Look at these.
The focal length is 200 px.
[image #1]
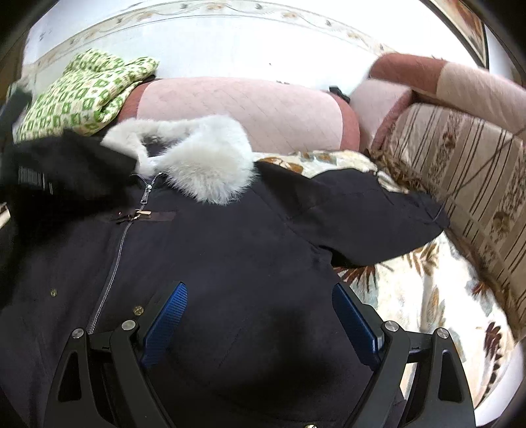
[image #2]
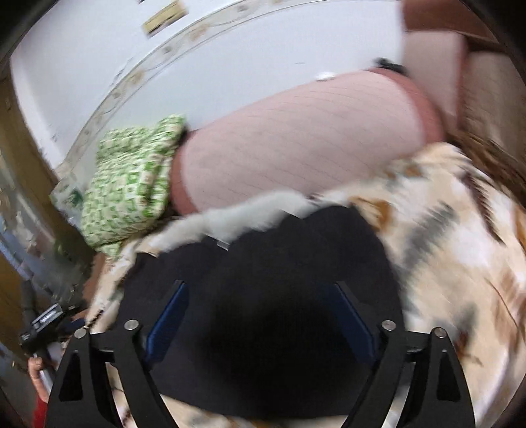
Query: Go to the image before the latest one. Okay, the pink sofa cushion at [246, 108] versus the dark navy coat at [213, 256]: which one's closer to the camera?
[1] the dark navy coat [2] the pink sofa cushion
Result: [1]
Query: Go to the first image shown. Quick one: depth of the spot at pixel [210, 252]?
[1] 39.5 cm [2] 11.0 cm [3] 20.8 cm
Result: [3]
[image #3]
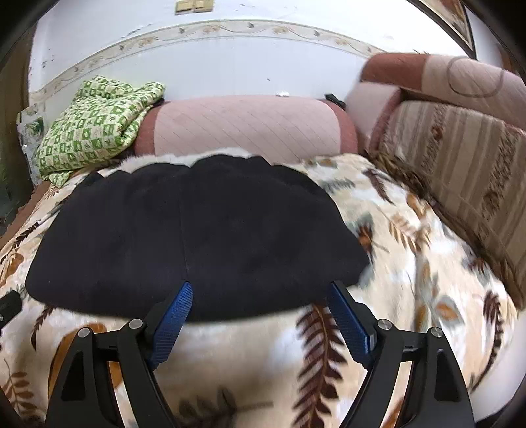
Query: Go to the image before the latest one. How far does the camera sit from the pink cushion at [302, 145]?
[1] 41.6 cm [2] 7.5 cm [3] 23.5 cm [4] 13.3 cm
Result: [1]
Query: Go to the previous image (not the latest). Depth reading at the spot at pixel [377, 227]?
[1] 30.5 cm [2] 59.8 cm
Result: [1]
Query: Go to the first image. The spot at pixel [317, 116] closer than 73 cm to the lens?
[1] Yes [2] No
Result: [1]
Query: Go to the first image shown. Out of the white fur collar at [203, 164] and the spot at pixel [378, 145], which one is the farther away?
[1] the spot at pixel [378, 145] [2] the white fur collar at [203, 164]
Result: [1]
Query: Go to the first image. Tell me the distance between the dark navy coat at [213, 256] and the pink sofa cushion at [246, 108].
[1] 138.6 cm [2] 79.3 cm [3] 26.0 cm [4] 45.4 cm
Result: [4]
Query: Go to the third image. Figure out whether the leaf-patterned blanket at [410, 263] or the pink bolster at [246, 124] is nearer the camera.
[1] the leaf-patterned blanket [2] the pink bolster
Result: [1]
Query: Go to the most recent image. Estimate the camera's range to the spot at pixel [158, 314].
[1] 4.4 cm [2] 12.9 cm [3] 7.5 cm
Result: [3]
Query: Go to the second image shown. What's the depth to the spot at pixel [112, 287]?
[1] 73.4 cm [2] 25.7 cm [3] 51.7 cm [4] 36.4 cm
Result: [3]
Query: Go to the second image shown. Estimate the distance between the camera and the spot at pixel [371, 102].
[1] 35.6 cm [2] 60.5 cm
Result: [1]
